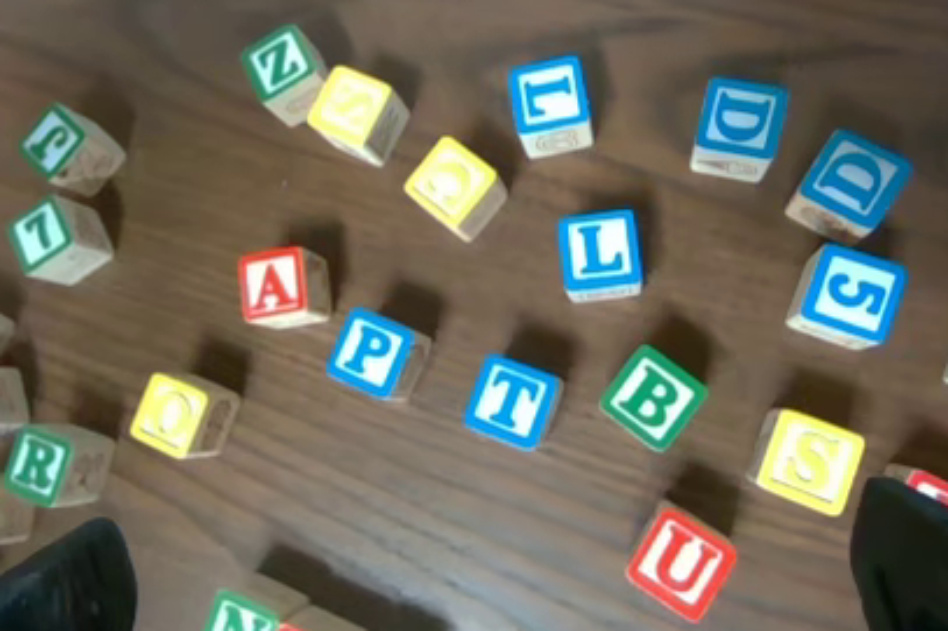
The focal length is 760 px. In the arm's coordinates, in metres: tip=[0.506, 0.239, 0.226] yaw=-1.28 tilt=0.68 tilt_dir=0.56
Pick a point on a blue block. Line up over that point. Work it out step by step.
Blue block: at (513, 399)
Going straight down, the gripper lands at: (586, 495)
Offset right in the image ≈ -0.025 m
Offset up in the image ≈ 0.038 m
Image right, in the arm's axes = (cos(yaw), sin(yaw)) = (cos(-1.28), sin(-1.28)) = (0.287, -0.958)
Image up, in the arm's axes = (-sin(yaw), cos(yaw)) = (0.958, 0.287)
Move = offset right * image right + offset up * image up = -0.025 * (0.287, -0.958) + 0.038 * (0.958, 0.287) = (0.029, 0.035) m
Target = tip + move = (0.506, 0.239) + (0.029, 0.035) = (0.535, 0.274) m
Length of the move = sqrt(0.029^2 + 0.035^2) = 0.045 m
Lined up already (within 0.02 m)? 0.045 >= 0.02, so no
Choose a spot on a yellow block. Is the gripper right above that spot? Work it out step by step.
Yellow block: at (814, 452)
Going straight down, the gripper lands at: (586, 495)
Offset right in the image ≈ 0.082 m
Offset up in the image ≈ 0.017 m
Image right, in the arm's axes = (cos(yaw), sin(yaw)) = (cos(-1.28), sin(-1.28)) = (0.287, -0.958)
Image up, in the arm's axes = (-sin(yaw), cos(yaw)) = (0.958, 0.287)
Move = offset right * image right + offset up * image up = 0.082 * (0.287, -0.958) + 0.017 * (0.958, 0.287) = (0.040, -0.074) m
Target = tip + move = (0.506, 0.239) + (0.040, -0.074) = (0.546, 0.165) m
Length of the move = sqrt(0.040^2 + (-0.074)^2) = 0.084 m
Lined up (within 0.02 m)? 0.084 >= 0.02, so no
